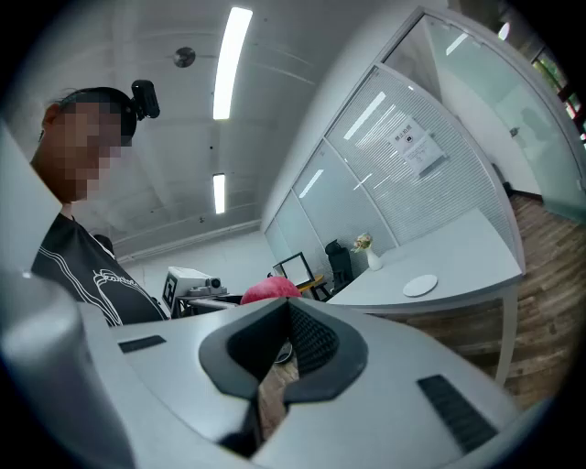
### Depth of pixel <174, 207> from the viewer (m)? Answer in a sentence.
The distance from the camera to pixel <174, 207> is 3.21 m.

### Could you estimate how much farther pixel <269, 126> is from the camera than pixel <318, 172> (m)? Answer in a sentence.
The depth gap between pixel <318, 172> and the farther pixel <269, 126> is 0.51 m.

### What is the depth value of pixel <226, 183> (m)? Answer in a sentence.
In camera coordinates, pixel <226, 183> has a depth of 3.43 m.

